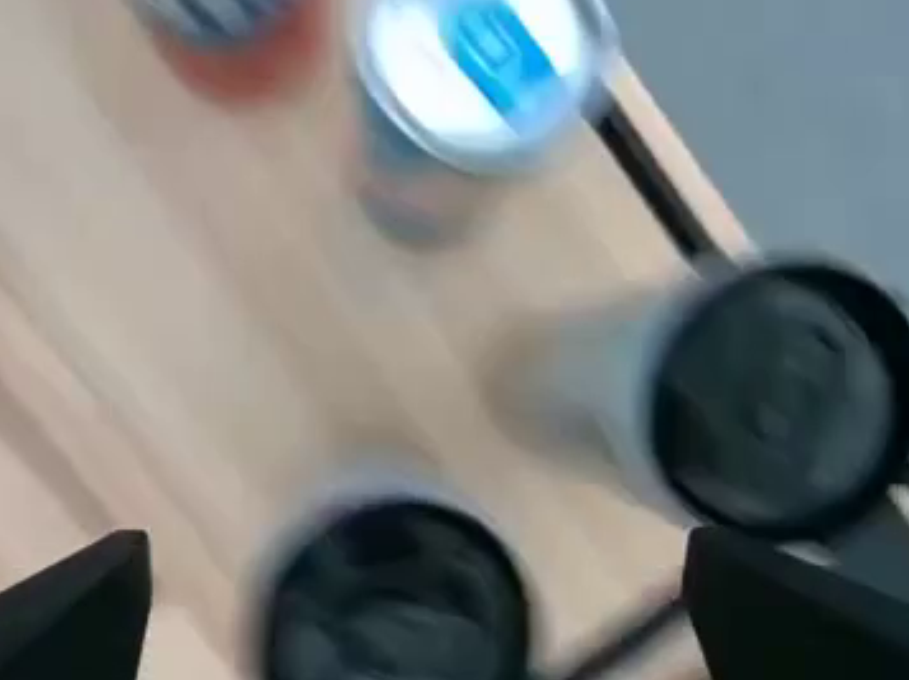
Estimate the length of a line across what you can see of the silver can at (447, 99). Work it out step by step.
Physical size: about 5.0 cm
Opposite edges: (362, 99), (599, 99)
Apparent size = 599 - 362 = 237 px
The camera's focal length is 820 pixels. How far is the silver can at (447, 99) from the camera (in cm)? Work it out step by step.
Distance = focal length * physical size / apparent size = 820 * 5.0 / 237 = 17.3 cm
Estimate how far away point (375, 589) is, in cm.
15.7
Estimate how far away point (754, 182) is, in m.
1.142
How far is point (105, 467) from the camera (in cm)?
34.8
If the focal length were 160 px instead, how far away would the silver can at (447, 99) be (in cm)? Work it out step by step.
Distance = focal length * physical size / apparent size = 160 * 5.0 / 237 = 3.4 cm
